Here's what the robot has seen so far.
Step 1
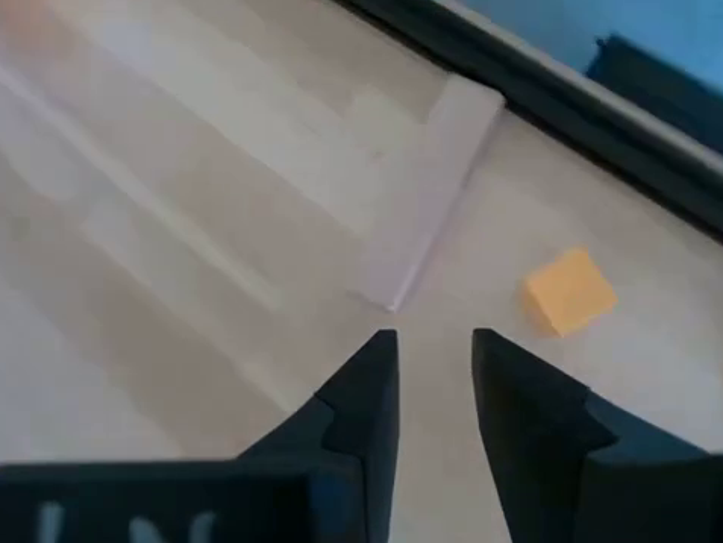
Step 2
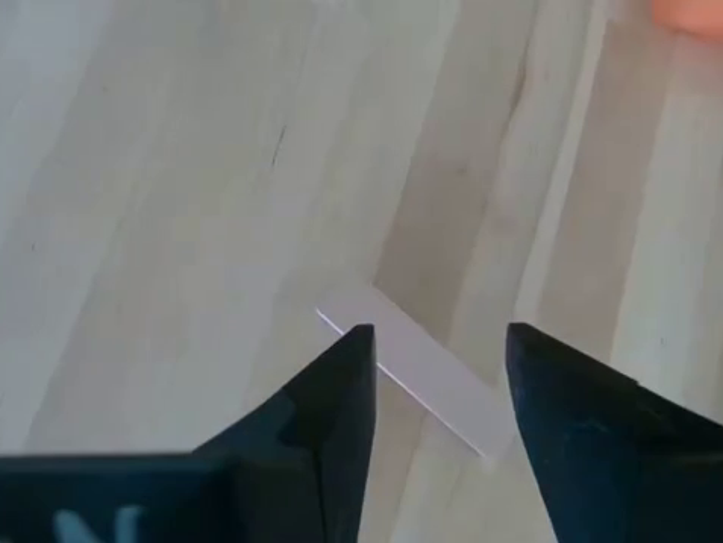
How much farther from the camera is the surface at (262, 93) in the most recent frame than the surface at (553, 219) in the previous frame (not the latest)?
4.3 cm

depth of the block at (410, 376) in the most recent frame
around 26.6 cm

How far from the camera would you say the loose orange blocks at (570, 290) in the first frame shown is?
around 20.6 cm

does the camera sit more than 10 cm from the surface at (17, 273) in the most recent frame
yes

